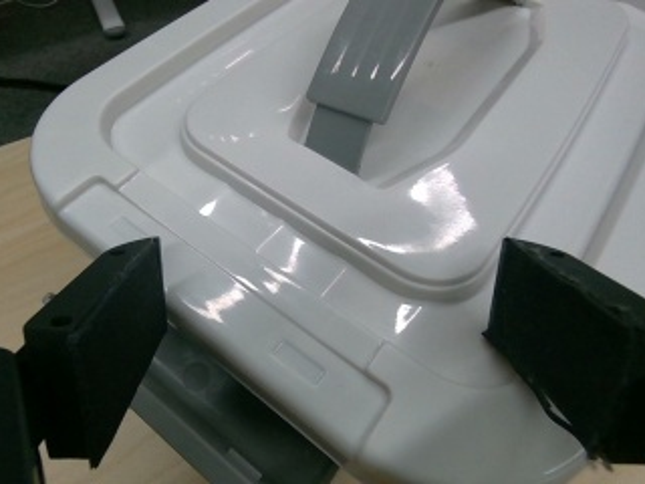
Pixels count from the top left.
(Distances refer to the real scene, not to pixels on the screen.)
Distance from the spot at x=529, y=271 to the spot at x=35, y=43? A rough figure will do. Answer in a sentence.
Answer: From the spot at x=35, y=43 to the spot at x=529, y=271 it is 1.7 m.
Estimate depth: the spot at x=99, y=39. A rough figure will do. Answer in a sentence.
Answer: The range from the camera to the spot at x=99, y=39 is 1.4 m.
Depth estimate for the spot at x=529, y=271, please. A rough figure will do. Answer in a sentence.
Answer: Along the camera's viewing axis, the spot at x=529, y=271 is 0.1 m out.
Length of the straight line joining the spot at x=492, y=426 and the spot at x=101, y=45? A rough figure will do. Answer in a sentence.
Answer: The spot at x=492, y=426 and the spot at x=101, y=45 are 1.6 m apart.
